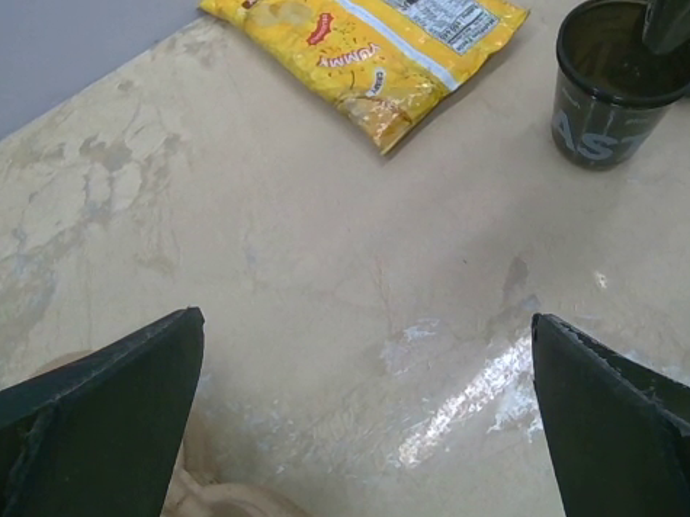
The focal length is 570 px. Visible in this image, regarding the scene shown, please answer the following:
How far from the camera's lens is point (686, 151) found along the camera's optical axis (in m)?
0.401

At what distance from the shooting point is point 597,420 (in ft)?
0.326

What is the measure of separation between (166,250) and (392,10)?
26.4 centimetres

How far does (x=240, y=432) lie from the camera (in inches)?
14.47

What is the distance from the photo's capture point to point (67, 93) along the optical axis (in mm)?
502

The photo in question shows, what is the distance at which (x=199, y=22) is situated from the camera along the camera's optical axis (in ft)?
1.716

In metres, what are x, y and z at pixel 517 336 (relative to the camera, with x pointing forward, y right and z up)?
(0.365, 0.114, -0.051)

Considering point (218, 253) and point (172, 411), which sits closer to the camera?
point (172, 411)

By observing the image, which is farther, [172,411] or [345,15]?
[345,15]

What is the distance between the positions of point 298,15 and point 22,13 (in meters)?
0.207

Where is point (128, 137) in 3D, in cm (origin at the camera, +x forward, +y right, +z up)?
(47.8, -17.7, 10.0)

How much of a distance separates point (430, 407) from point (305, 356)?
0.289ft

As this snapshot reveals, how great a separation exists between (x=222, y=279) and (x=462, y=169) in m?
0.194

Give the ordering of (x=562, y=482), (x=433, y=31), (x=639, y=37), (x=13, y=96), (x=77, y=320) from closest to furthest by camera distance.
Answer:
(x=562, y=482)
(x=639, y=37)
(x=77, y=320)
(x=433, y=31)
(x=13, y=96)

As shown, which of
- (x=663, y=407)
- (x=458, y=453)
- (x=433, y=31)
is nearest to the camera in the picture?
(x=663, y=407)

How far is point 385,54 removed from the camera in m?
0.445

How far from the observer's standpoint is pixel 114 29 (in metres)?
0.487

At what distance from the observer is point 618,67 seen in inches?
15.45

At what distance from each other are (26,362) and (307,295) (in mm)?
197

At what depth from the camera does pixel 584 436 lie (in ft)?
0.349

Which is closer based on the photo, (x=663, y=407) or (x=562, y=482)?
(x=663, y=407)

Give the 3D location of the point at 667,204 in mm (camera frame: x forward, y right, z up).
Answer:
(386, 232, 39)

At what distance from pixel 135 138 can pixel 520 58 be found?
0.326 metres
